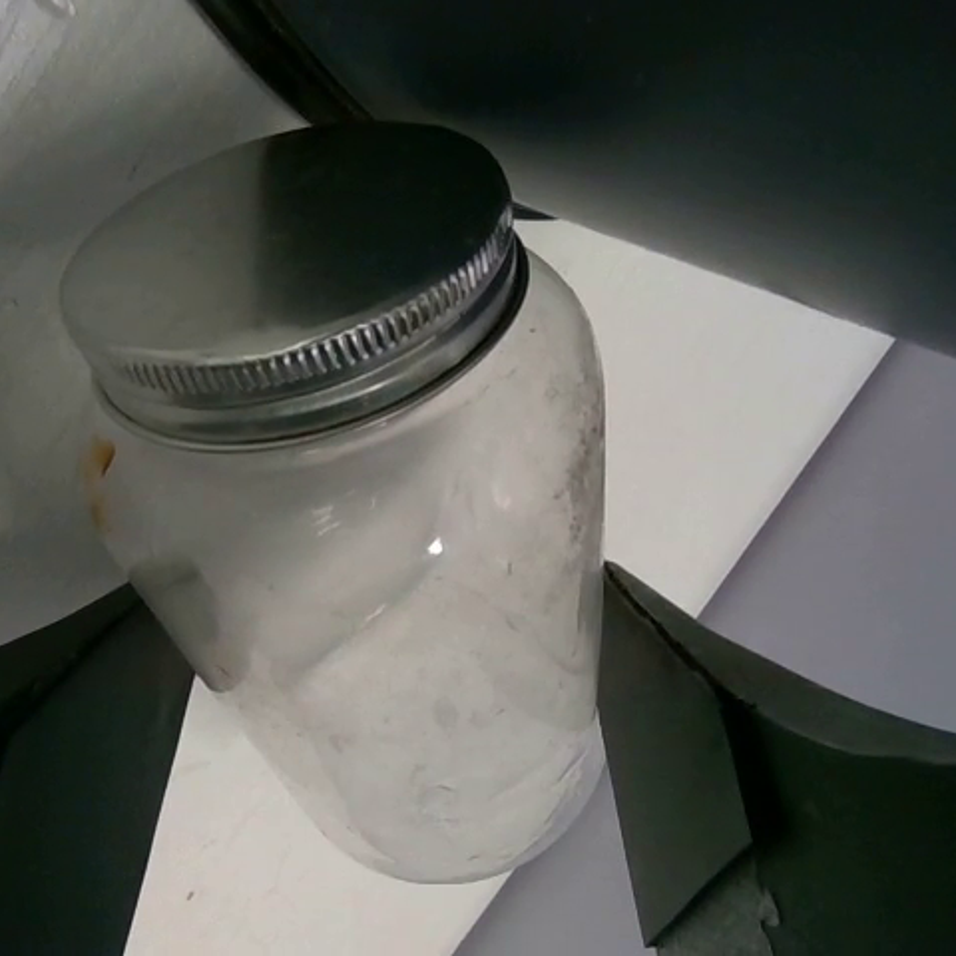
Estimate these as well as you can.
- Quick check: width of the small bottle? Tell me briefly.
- 2.5in, roughly.
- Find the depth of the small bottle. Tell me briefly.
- 3.2in or so.
